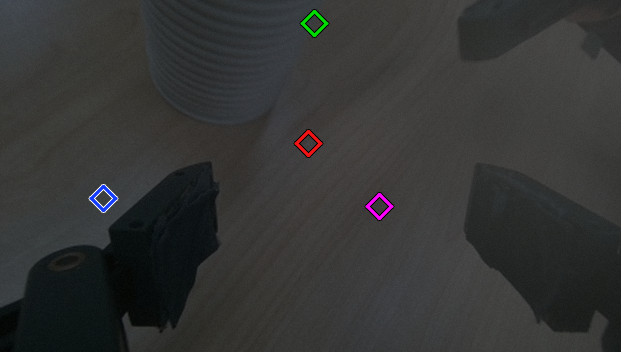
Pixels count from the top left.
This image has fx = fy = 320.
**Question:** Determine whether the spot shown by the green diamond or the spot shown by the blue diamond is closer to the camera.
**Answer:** Closer: the spot shown by the blue diamond

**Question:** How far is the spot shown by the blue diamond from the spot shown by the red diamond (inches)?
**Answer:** Roughly 4.0 inches in a straight line.

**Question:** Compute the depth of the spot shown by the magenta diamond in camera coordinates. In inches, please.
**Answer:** Depth: 7.2 inches.

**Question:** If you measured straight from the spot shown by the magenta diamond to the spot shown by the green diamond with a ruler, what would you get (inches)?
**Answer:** Somewhere around 5.3 inches.

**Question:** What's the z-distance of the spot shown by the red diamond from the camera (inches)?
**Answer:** Roughly 7.2 inches from the viewpoint.

